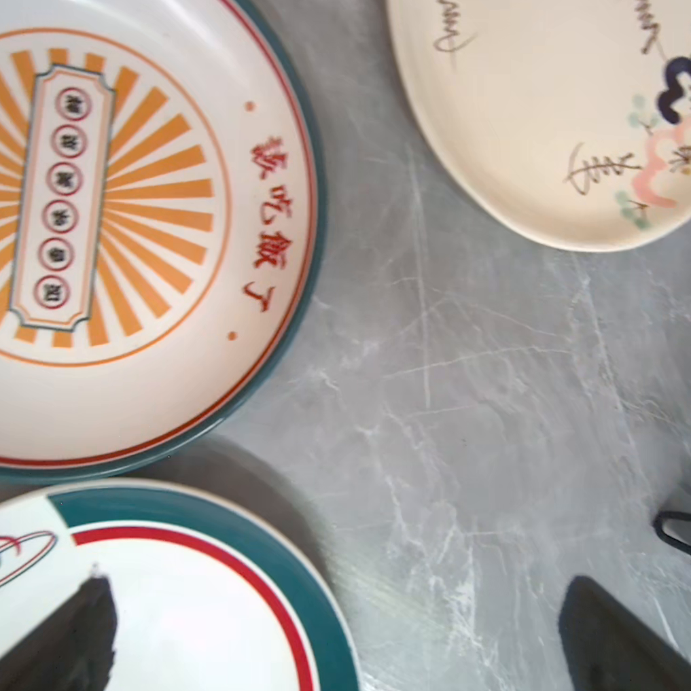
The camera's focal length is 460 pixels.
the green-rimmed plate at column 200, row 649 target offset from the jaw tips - Left by 0.062 meters, down by 0.110 meters and forward by 0.058 meters.
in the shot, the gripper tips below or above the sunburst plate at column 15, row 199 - Below.
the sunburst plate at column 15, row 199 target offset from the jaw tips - Left by 0.126 meters, up by 0.056 meters and forward by 0.118 meters.
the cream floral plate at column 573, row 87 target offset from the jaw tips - Right by 0.114 meters, up by 0.093 meters and forward by 0.193 meters.
